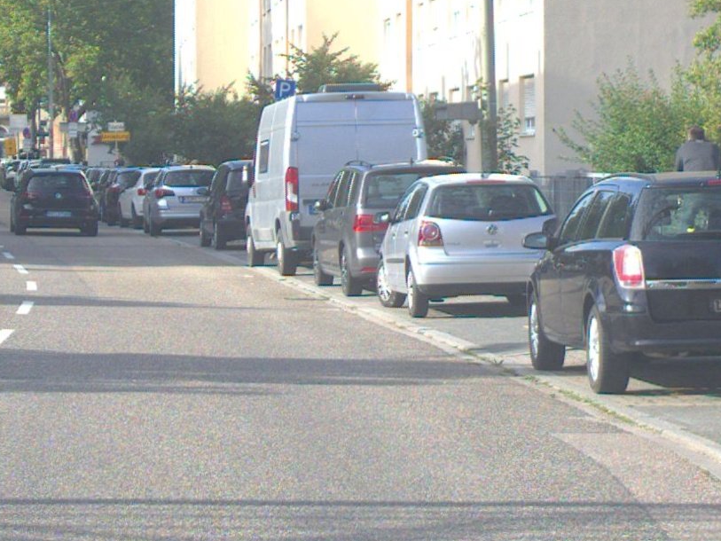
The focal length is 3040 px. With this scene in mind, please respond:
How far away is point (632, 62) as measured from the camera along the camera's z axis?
219ft

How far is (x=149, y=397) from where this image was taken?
1974 cm

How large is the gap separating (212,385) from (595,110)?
1824 inches

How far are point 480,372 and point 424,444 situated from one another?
6.27 m

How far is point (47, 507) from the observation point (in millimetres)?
13032

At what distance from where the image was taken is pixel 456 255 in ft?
102

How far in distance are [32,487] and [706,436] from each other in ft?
16.4

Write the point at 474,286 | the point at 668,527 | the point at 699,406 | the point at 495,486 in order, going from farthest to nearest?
1. the point at 474,286
2. the point at 699,406
3. the point at 495,486
4. the point at 668,527

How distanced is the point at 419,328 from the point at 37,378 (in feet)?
28.6

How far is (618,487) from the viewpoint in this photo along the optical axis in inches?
578

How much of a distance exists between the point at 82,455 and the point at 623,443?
3.16 metres

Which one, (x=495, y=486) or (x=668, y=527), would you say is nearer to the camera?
(x=668, y=527)

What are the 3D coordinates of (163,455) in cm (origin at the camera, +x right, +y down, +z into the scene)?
(-103, 96, 1590)

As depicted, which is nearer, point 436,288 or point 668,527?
point 668,527

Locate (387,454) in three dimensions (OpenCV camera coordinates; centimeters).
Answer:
(14, 97, 1623)

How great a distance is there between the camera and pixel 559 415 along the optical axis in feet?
62.5

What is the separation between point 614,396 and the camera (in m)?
20.7

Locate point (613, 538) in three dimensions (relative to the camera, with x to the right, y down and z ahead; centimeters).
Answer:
(102, 107, 1235)

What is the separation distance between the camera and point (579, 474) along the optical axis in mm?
15232

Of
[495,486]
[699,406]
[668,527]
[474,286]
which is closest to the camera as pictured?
[668,527]

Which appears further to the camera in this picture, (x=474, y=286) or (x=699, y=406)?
(x=474, y=286)

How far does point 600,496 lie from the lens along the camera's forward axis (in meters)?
14.1

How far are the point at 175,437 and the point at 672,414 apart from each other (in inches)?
145
